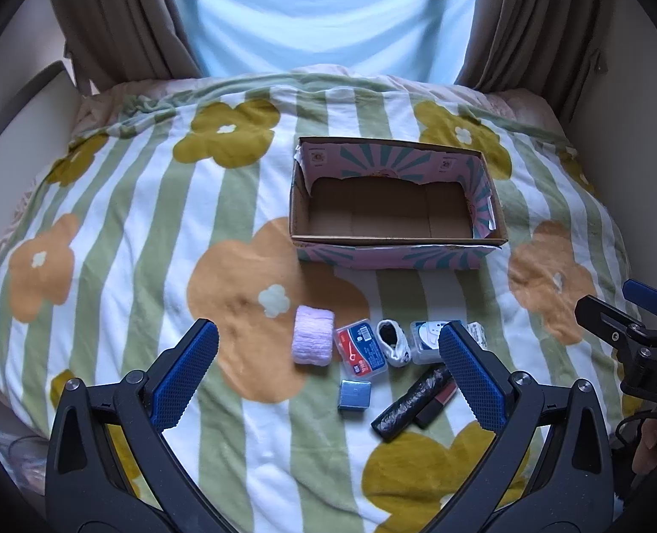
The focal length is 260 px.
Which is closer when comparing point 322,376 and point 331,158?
point 322,376

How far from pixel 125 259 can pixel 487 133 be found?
0.856 metres

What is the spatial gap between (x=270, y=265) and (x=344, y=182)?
19.8 centimetres

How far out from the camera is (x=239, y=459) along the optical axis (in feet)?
0.853

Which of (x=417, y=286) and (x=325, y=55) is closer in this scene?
(x=417, y=286)

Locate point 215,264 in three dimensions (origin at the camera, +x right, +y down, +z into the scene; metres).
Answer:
(-0.182, -0.001, 0.396)

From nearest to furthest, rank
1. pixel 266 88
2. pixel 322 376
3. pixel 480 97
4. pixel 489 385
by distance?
pixel 489 385 → pixel 322 376 → pixel 266 88 → pixel 480 97

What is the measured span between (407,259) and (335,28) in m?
0.909

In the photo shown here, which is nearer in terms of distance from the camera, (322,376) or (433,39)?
(322,376)

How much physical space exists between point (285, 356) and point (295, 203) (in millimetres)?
213

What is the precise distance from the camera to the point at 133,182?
0.438m

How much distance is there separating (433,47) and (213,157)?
36.77 inches

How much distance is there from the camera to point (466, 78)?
66.2 cm

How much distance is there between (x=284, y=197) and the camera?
45.7 centimetres

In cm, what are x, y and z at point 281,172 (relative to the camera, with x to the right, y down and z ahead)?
(-9.0, -17.7, 47.0)

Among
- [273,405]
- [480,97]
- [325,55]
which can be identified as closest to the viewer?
[273,405]

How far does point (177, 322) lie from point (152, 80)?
89.6cm

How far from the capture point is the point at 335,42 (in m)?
0.722

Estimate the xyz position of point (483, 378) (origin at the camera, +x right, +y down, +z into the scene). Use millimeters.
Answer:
(53, 40, 73)

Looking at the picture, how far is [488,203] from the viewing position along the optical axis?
1.186 ft

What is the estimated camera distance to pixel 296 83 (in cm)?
56.9

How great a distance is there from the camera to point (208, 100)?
572mm

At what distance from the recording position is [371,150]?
394mm
